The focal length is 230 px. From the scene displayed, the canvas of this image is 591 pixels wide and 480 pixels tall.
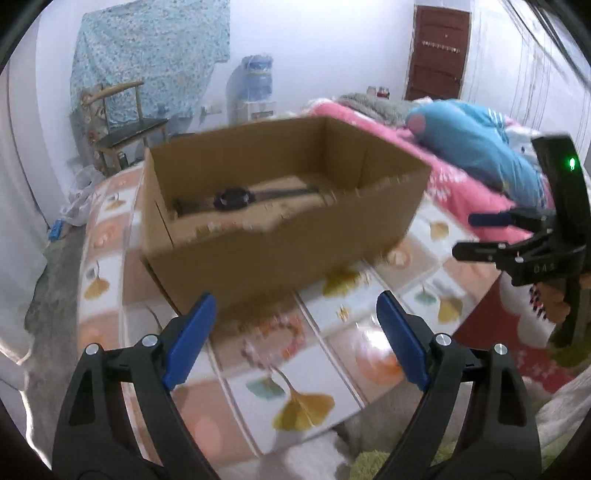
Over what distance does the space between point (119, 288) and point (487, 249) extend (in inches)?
14.99

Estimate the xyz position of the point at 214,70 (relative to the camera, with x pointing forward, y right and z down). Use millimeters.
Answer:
(1394, -668, -1344)

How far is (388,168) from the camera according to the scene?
11.24 inches

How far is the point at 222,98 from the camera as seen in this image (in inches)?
63.09

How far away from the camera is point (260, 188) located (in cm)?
36.9

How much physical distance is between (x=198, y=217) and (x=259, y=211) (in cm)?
9.0

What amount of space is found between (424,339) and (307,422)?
13.2 cm

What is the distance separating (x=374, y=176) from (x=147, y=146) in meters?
1.630

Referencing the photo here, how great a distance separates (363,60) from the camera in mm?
1902

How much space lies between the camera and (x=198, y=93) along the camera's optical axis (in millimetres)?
1457

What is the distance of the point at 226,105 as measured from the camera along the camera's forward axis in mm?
1663

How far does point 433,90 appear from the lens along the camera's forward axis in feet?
6.894

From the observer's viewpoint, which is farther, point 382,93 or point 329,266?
point 382,93

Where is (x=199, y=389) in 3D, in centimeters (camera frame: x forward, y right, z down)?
(14.7, -8.2, 13.0)

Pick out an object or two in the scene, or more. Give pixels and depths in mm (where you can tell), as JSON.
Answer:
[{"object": "blurred pink bead bracelet", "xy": [271, 337]}, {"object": "open cardboard box", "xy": [288, 243], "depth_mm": 167}, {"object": "dark watch", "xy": [235, 197], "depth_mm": 322}, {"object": "water dispenser", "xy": [250, 89]}, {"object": "blue pillow", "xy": [472, 147], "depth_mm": 410}, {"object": "wooden chair", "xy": [122, 129], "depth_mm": 1007}]

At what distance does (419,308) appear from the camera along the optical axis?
0.217 m

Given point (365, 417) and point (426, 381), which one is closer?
point (426, 381)

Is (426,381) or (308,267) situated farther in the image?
(308,267)
